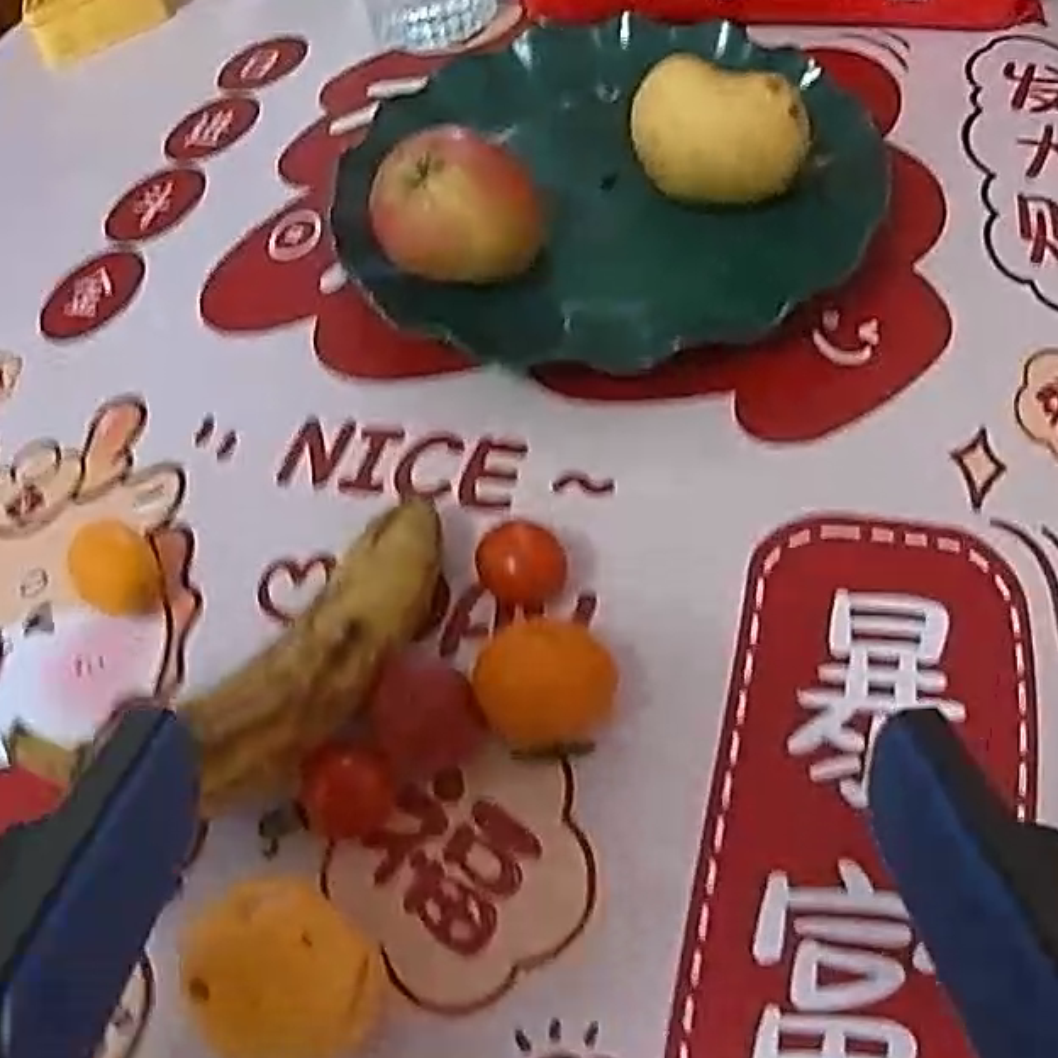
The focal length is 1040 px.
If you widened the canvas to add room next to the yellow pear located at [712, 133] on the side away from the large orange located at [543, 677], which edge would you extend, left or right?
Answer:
right
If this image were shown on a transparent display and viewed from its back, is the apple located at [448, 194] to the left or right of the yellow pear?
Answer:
right
